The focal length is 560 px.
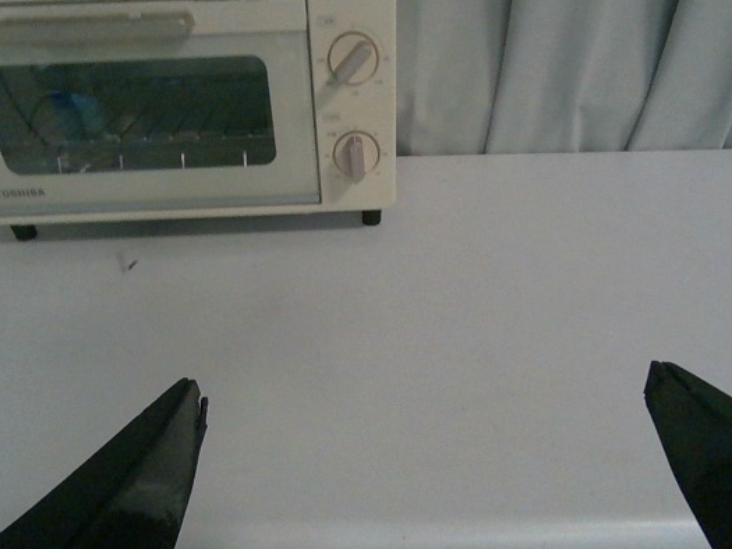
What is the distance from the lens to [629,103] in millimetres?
618

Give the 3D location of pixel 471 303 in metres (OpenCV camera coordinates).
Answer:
(0.087, 0.023, 0.461)

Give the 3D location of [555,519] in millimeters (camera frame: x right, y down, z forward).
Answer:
(103, 133, 305)

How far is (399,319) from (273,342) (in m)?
0.099

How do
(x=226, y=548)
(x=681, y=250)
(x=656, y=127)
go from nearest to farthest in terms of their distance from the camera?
1. (x=226, y=548)
2. (x=681, y=250)
3. (x=656, y=127)

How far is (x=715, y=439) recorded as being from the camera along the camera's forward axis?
0.084 m

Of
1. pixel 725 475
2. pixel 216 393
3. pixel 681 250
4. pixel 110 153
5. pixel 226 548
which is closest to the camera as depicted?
pixel 725 475

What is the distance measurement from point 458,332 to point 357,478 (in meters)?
0.148

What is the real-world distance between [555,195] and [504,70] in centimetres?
15.3

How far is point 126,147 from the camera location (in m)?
0.463

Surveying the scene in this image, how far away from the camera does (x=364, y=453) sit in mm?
341

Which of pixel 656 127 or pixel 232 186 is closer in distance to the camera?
pixel 232 186

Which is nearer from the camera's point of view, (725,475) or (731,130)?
(725,475)

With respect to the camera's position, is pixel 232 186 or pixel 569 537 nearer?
pixel 569 537

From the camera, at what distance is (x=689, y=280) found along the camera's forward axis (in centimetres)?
49.6

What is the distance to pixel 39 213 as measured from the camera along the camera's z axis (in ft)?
1.569

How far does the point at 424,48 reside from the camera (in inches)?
22.39

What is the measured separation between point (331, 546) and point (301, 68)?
0.331 metres

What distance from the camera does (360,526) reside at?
0.997 feet

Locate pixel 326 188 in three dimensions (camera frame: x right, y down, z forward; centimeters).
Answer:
(-3.4, -7.5, 48.2)

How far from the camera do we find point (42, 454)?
0.343 meters

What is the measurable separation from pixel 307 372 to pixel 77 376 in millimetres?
163

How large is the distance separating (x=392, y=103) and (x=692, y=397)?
1.297 feet
